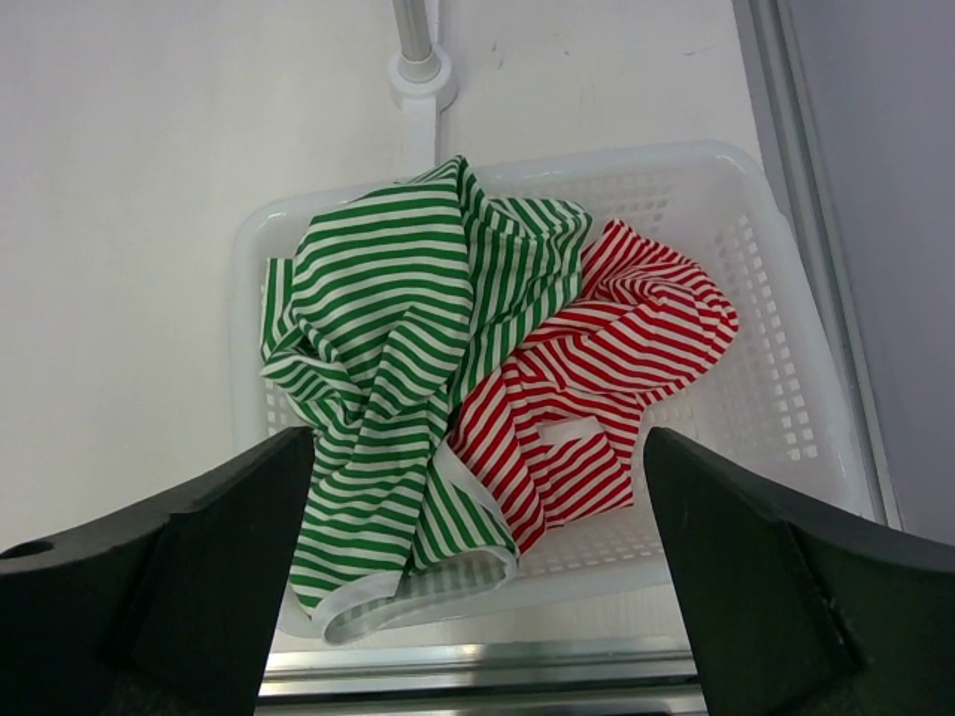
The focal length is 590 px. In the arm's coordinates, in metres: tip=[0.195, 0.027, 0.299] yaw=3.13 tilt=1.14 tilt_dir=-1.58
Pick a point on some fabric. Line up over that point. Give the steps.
Fabric: pixel (548, 425)
Where the gripper would land: (486, 489)
Error right in the picture ~ 0.040 m
Error up in the picture ~ 0.042 m
Picture right, in the arm's axes = (cos(yaw), sin(yaw)) = (cos(3.13), sin(3.13)) = (-1.000, 0.012)
Picture up, in the arm's axes = (-sin(yaw), cos(yaw)) = (-0.012, -1.000)
Move = error right * picture right + error up * picture up = 0.040 * (-1.000, 0.012) + 0.042 * (-0.012, -1.000) = (-0.041, -0.042) m
Target = tip + move = (0.195, 0.027) + (-0.041, -0.042) = (0.154, -0.015) m
Length of the move = sqrt((-0.041)**2 + (-0.042)**2) = 0.059 m
Lined up before the move (within 0.02 m)? 0.059 >= 0.02, so no
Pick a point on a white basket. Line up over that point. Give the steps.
White basket: pixel (767, 409)
Where the gripper would land: (486, 489)
Error right in the picture ~ 0.187 m
Error up in the picture ~ 0.053 m
Picture right, in the arm's axes = (cos(yaw), sin(yaw)) = (cos(3.13), sin(3.13)) = (-1.000, 0.012)
Picture up, in the arm's axes = (-sin(yaw), cos(yaw)) = (-0.012, -1.000)
Move = error right * picture right + error up * picture up = 0.187 * (-1.000, 0.012) + 0.053 * (-0.012, -1.000) = (-0.188, -0.051) m
Target = tip + move = (0.195, 0.027) + (-0.188, -0.051) = (0.007, -0.024) m
Length of the move = sqrt((-0.188)**2 + (-0.051)**2) = 0.195 m
Lined up before the move (within 0.02 m)? 0.195 >= 0.02, so no
